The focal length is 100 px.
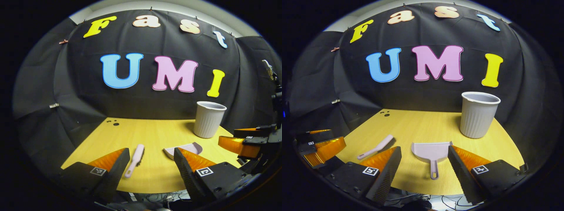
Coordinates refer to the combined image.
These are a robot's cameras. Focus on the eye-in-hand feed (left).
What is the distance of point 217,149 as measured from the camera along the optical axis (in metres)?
0.350

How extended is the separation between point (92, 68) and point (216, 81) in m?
1.097

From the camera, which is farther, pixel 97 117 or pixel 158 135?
pixel 97 117

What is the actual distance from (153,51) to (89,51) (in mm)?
552

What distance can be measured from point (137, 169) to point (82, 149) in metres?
0.340

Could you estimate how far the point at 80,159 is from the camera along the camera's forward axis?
327 mm

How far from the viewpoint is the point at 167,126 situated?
0.722 metres

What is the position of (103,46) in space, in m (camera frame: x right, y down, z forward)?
(-0.333, -0.557, 0.590)

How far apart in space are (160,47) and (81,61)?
27.37 inches

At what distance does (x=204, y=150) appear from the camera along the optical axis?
37.9cm

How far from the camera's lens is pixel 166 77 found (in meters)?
0.671

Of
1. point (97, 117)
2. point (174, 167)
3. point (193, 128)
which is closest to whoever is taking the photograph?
point (174, 167)

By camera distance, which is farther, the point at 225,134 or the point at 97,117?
the point at 97,117

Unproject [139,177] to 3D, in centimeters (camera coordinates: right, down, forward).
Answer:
(-1.5, 32.4, 26.6)

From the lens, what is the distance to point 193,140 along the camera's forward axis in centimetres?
50.0

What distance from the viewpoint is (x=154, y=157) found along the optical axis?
397 millimetres

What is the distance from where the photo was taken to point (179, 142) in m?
0.495

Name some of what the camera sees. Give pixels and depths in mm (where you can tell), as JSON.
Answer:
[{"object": "pink hand broom", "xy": [135, 159]}, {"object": "dustpan", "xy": [186, 148]}, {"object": "wooden desktop", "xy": [150, 134], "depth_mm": 603}]
